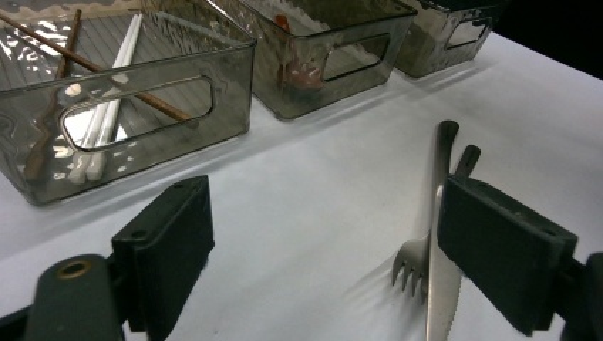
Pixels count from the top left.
1. How far away does point (414, 230) sit from the point where this was shot?
Measured from the camera, point (414, 230) is 21.2 cm away.
2. Q: distance between point (551, 304) and point (221, 303)?
The vector from point (551, 304) to point (221, 303) has a length of 14.0 cm.
3. Work out how far point (563, 215) is from the camera's viewpoint.
Measured from the camera, point (563, 215) is 24.5 cm away.
4. depth from camera for point (127, 202)
The depth of point (127, 202) is 19.2 cm.
